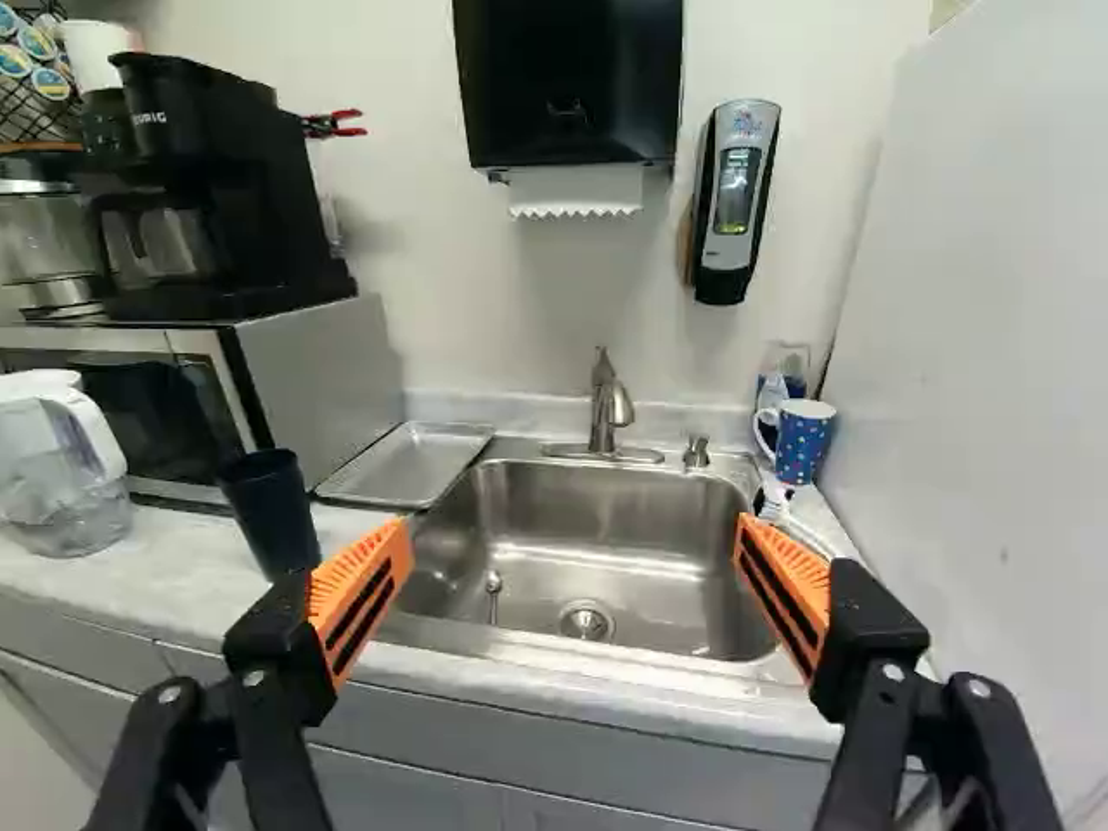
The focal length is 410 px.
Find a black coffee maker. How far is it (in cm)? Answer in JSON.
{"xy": [205, 217], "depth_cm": 63.9}
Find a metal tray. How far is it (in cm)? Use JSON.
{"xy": [409, 468], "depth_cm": 83.9}
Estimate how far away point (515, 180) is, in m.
0.616
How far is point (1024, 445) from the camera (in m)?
0.351
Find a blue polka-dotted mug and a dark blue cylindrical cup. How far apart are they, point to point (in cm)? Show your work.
Blue polka-dotted mug: at (805, 419), depth: about 70.4 cm
Dark blue cylindrical cup: at (260, 483), depth: about 50.1 cm
Offset in the image plane: about 78.3 cm
Depth offset = 70.4 - 50.1 = 20.3 cm
Distance = sqrt(offset in the image plane^2 + depth offset^2) = sqrt(78.3^2 + 20.3^2) = 80.9 cm
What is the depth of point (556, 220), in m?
0.805
